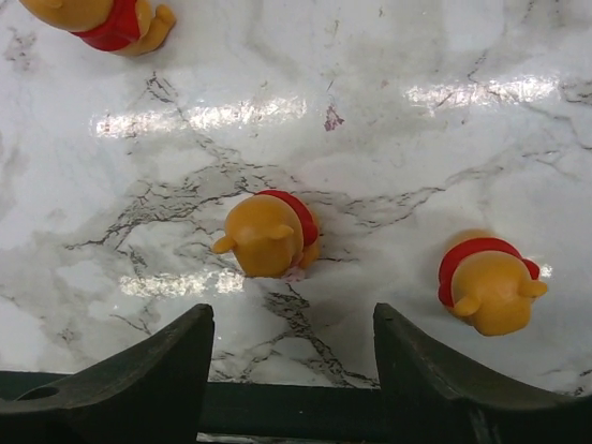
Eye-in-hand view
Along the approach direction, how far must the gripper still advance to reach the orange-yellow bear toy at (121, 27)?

approx. 6.8 cm

